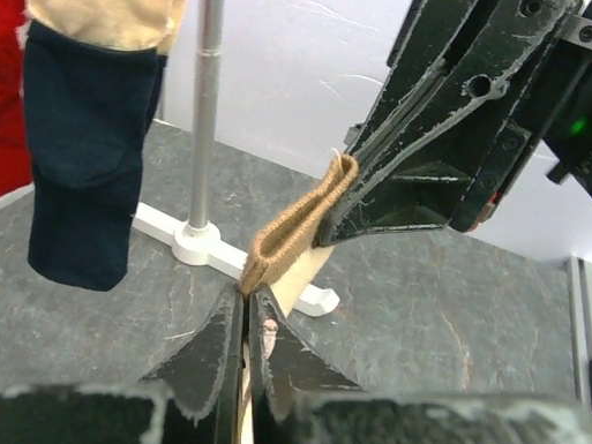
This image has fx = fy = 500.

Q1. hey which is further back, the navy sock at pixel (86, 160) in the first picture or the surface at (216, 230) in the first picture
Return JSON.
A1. {"answer": "surface at (216, 230) in the first picture"}

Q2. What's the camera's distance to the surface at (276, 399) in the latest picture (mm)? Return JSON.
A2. {"answer_mm": 64}

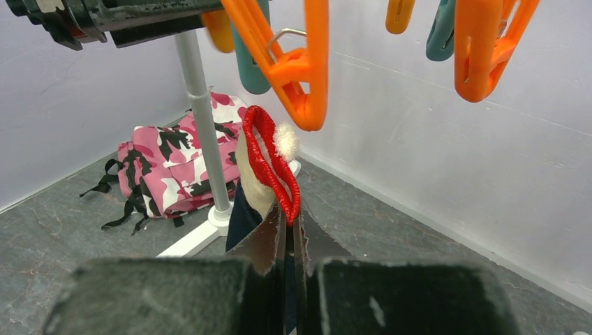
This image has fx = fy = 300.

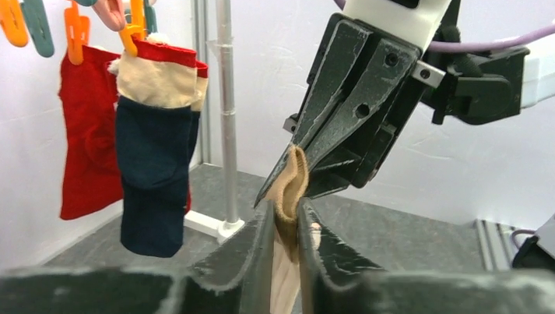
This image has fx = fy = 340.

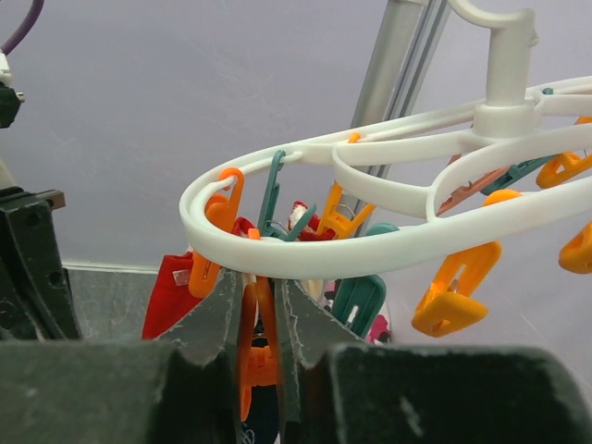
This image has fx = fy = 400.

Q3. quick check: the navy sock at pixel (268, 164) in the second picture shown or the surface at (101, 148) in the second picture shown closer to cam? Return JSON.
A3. {"answer": "navy sock at pixel (268, 164) in the second picture shown"}

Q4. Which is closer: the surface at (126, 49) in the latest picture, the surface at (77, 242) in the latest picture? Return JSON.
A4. {"answer": "surface at (126, 49) in the latest picture"}

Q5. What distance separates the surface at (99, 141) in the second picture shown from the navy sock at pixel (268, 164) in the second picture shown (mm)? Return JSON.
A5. {"answer_mm": 739}

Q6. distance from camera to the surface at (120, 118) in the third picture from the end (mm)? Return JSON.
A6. {"answer_mm": 730}

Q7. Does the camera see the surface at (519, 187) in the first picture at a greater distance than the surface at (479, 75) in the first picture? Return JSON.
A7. {"answer": true}

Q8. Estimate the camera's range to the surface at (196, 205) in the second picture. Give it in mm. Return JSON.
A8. {"answer_mm": 545}

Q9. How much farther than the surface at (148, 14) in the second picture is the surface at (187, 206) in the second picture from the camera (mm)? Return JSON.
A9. {"answer_mm": 420}

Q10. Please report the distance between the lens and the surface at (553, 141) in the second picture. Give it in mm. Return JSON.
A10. {"answer_mm": 380}

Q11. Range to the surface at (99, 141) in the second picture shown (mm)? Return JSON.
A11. {"answer_mm": 714}

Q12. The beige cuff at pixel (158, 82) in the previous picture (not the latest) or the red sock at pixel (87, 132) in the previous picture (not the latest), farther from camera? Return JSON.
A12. {"answer": "red sock"}

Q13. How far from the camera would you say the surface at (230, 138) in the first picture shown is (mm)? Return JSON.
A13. {"answer_mm": 881}

